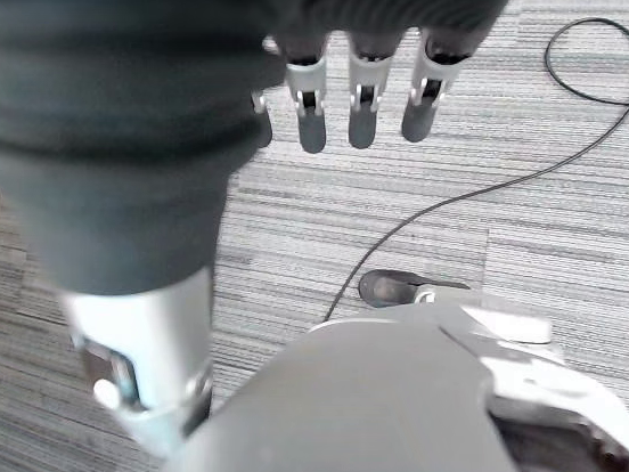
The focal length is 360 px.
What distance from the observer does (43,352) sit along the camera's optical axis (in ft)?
2.326

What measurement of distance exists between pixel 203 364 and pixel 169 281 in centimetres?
2.4

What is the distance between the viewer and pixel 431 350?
0.338 ft

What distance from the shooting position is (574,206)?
54.5cm

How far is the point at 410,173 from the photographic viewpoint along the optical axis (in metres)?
0.596

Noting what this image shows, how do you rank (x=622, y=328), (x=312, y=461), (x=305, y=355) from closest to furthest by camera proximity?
(x=312, y=461) → (x=305, y=355) → (x=622, y=328)

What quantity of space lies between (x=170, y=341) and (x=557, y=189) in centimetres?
62.6

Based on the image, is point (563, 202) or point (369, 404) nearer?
point (369, 404)

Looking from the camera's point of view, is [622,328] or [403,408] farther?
[622,328]

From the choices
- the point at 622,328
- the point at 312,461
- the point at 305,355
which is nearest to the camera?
the point at 312,461

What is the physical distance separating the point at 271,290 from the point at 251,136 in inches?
22.70

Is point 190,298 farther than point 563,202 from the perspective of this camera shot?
No

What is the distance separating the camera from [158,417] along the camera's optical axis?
72 millimetres

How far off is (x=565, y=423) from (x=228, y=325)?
608 millimetres

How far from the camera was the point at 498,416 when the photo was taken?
8.0 cm

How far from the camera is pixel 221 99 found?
0.054 m

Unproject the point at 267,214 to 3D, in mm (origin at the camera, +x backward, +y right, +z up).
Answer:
(-640, -85, 38)

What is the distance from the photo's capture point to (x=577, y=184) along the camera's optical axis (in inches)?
21.56

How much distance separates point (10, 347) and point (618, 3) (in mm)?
1262

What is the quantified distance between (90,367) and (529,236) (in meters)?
0.606

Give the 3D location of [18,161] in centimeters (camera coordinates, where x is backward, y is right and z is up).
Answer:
(-4.7, -4.0, 1.0)

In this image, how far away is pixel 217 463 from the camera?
6.9 cm

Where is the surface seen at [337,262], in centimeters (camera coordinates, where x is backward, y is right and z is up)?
(-60.4, 3.9, -4.5)
